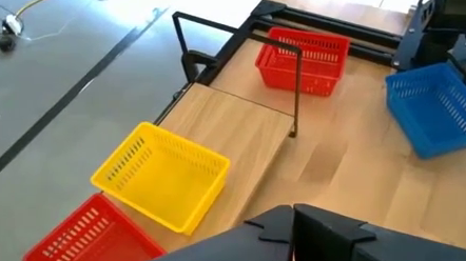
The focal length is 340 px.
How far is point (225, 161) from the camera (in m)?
0.447
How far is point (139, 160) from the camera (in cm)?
49.8
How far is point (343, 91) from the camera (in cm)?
64.6
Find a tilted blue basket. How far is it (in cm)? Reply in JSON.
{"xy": [441, 106], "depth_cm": 59.9}
